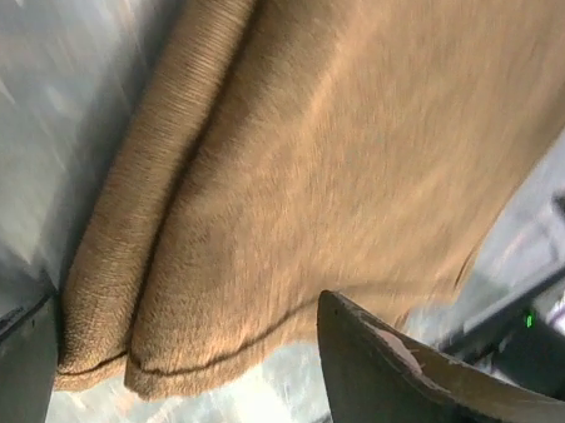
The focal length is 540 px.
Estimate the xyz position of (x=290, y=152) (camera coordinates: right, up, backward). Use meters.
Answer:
(0.002, 0.018, -0.165)

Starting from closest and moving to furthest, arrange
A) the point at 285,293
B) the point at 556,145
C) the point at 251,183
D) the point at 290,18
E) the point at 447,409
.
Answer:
1. the point at 447,409
2. the point at 290,18
3. the point at 251,183
4. the point at 285,293
5. the point at 556,145

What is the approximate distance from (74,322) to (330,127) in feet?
0.33

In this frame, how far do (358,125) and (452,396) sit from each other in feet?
0.40

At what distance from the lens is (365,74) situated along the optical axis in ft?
0.57

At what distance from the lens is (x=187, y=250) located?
0.518ft

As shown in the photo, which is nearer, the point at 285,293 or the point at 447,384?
the point at 447,384

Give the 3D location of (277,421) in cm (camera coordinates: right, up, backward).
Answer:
(-0.3, -11.9, -30.5)

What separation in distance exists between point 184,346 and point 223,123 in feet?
0.28

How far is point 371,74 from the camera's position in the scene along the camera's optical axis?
0.585 ft

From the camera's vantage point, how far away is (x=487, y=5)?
0.20 metres

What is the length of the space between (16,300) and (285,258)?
10.0 cm

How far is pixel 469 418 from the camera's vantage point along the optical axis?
69 mm

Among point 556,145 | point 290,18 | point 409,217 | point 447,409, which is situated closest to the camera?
point 447,409

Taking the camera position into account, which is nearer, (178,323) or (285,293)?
(178,323)

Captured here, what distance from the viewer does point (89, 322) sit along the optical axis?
0.15 metres

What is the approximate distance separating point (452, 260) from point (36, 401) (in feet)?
0.86

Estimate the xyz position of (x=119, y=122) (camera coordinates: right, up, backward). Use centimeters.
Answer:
(-3.9, 2.1, -12.5)

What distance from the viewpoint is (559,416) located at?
7.1 centimetres

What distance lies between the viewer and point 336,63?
0.516 feet

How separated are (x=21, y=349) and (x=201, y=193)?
0.06 m

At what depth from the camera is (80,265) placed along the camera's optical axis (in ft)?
0.46

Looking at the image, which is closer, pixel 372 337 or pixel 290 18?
pixel 372 337
